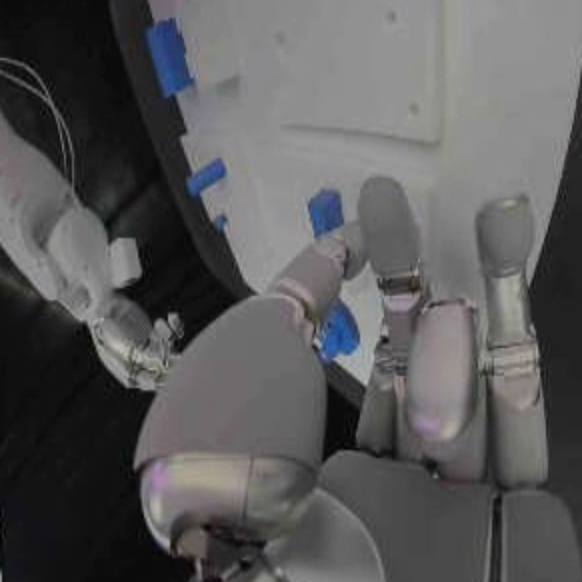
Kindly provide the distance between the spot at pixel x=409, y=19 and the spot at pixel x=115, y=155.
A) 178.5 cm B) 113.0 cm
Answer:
B)
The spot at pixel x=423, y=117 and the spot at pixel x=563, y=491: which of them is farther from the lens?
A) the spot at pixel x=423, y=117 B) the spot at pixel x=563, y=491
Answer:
B)
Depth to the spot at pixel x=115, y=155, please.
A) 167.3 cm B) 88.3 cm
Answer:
B)
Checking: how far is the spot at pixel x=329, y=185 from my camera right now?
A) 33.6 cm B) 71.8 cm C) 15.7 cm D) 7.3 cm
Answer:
C)
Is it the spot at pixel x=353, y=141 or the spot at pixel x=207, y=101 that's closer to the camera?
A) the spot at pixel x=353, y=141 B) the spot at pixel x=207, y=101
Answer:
A)
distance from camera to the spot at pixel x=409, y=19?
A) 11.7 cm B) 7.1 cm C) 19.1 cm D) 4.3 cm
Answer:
B)
